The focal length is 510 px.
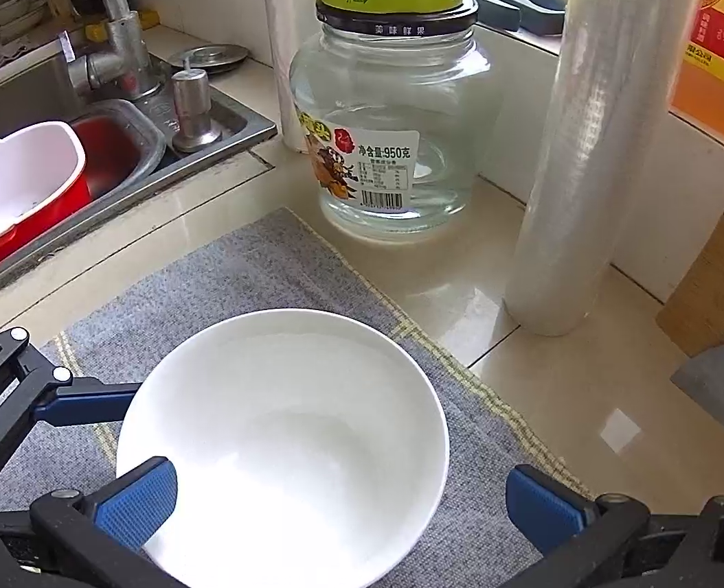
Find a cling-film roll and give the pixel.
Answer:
(581, 151)

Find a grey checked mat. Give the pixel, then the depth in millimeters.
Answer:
[251, 281], 277 millimeters

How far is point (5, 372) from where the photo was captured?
0.160 meters

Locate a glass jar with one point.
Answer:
[389,130]

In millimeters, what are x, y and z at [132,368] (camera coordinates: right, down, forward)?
(-117, 36, 242)

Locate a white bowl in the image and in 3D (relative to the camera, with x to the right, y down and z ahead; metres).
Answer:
(286,460), at (-0.030, 0.067, 0.197)

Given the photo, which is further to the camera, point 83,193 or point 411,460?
point 83,193

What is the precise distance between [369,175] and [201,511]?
18.0 cm

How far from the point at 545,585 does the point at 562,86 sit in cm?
17.7

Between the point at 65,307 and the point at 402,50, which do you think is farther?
the point at 65,307

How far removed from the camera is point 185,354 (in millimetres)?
182

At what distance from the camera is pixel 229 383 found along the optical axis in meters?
0.194

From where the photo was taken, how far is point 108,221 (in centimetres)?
32.6

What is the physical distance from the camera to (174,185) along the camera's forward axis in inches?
13.75

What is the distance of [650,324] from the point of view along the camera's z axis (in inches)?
10.10

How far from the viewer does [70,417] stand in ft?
0.550

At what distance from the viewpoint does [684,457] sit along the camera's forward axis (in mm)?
201

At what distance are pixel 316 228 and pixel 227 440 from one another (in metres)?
0.153

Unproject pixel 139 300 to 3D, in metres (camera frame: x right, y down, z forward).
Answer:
(-0.125, 0.002, 0.270)

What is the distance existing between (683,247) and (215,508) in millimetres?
264

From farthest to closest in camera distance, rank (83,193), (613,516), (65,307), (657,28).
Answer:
(83,193)
(65,307)
(657,28)
(613,516)
